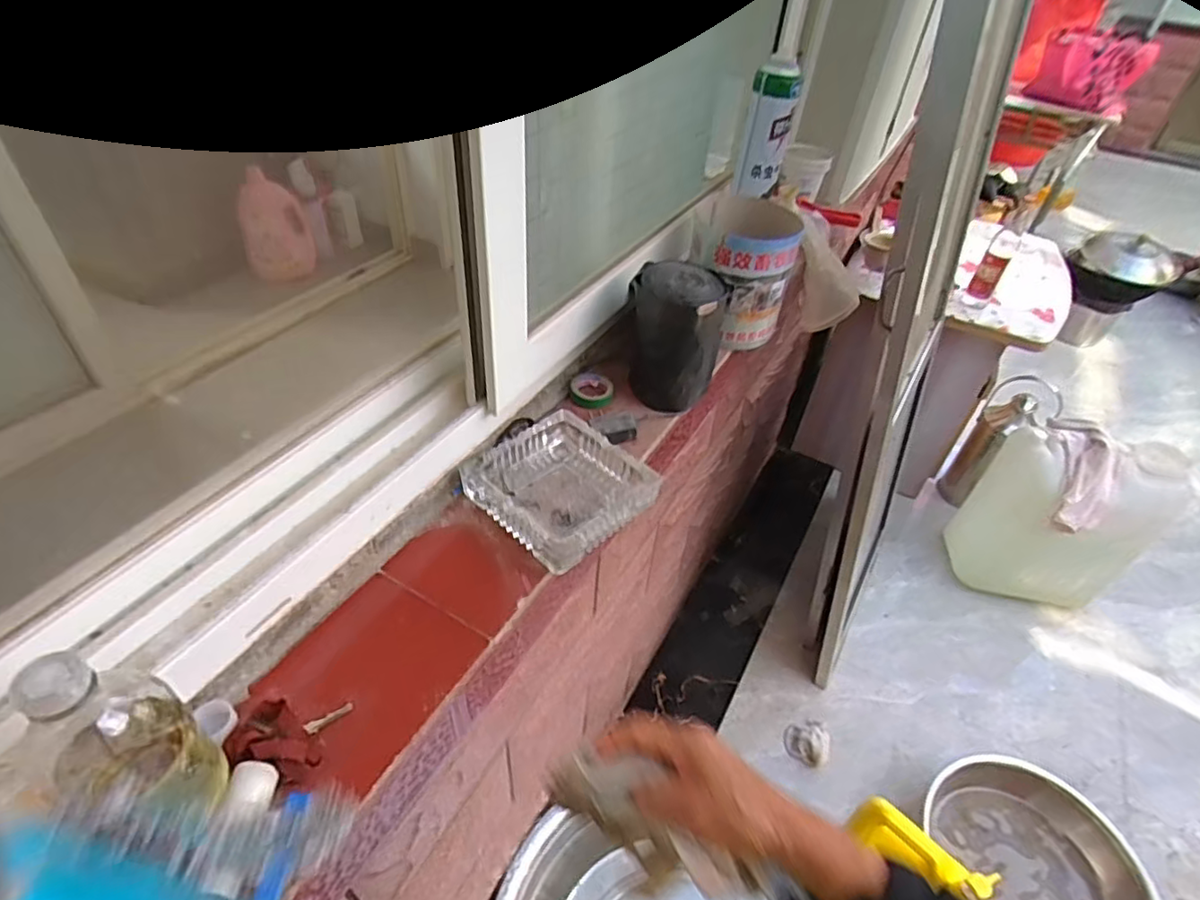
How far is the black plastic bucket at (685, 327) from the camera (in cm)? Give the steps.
Edge pixels: (677, 260), (677, 413)
True size ~ 18.0 cm
Size in pixels = 413 - 260 = 153 px
Focal length ~ 620 px
Distance = focal length * true size / size in pixels = 620 * 18.0 / 153 = 72.9 cm
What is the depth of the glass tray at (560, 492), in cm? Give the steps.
Edge pixels: (460, 468), (661, 483)
True size ~ 19.9 cm
Size in pixels = sqrt((661 - 460)**2 + (483 - 468)**2) = 202 px
Distance = focal length * true size / size in pixels = 620 * 19.9 / 202 = 61.1 cm
